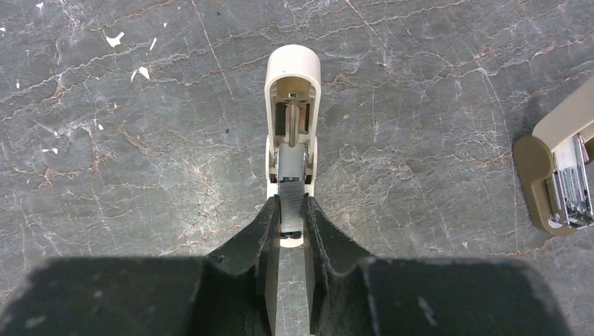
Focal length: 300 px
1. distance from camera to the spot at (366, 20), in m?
0.176 m
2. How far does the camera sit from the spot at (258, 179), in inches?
7.2 in
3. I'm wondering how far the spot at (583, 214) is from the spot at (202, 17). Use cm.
24.4 cm
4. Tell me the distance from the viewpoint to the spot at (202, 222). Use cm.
18.5 cm
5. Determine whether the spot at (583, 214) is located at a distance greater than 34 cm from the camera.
No
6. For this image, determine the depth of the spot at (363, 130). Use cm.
18.1 cm
